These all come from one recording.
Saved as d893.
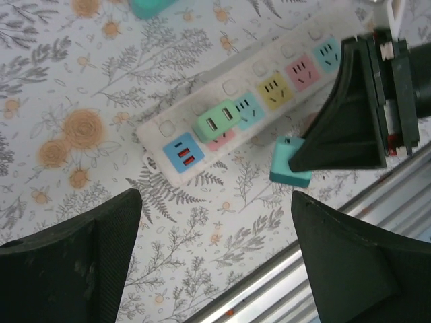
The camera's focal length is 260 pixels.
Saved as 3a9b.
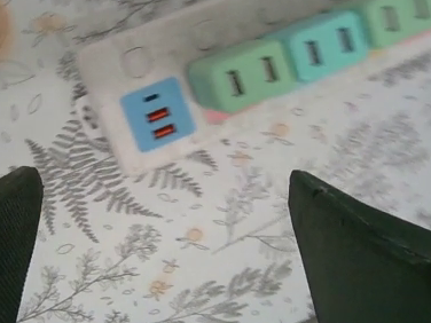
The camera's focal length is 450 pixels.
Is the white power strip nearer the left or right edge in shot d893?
right
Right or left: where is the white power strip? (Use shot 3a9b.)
left
